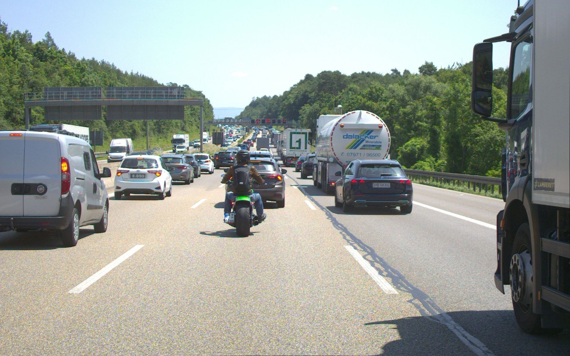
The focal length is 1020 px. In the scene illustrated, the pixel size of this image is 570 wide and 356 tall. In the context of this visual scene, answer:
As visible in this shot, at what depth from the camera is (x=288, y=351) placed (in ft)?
26.3

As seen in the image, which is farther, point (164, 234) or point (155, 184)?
point (155, 184)

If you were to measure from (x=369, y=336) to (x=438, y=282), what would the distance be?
13.1 ft

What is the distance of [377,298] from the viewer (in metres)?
11.0

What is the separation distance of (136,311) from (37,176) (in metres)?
6.39

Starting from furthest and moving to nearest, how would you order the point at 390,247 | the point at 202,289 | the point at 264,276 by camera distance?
the point at 390,247
the point at 264,276
the point at 202,289

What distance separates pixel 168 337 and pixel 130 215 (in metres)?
16.5

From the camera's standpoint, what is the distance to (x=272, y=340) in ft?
27.7

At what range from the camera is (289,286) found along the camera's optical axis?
1195 centimetres

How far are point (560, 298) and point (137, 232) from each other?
13.2 metres

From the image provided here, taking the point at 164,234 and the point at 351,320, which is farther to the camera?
the point at 164,234

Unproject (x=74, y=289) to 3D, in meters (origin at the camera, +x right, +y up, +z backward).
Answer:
(-2.33, -1.28, -11.31)

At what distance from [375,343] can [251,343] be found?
3.35 feet

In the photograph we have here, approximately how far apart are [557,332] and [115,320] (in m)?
3.95

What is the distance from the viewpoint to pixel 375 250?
16.7 meters

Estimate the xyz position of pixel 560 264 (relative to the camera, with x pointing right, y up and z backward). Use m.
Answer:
(2.09, -0.68, -7.69)

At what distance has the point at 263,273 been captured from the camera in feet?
42.9

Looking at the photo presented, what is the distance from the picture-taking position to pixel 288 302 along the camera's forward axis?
1063 centimetres

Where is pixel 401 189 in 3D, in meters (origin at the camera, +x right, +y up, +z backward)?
(3.12, -0.39, -26.91)

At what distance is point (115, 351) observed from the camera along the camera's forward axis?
797cm

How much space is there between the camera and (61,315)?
9638 mm

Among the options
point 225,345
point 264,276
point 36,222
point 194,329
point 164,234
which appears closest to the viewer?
point 225,345
